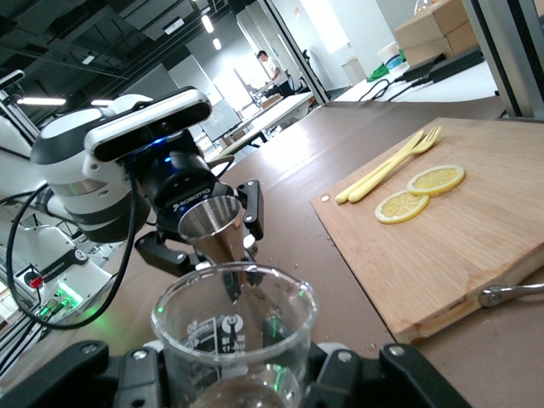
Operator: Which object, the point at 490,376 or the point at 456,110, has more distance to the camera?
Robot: the point at 456,110
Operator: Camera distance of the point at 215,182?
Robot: 11.2 inches
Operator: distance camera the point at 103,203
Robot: 12.7 inches
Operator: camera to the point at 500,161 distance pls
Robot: 12.6 inches
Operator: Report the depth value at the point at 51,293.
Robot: 36.0 inches
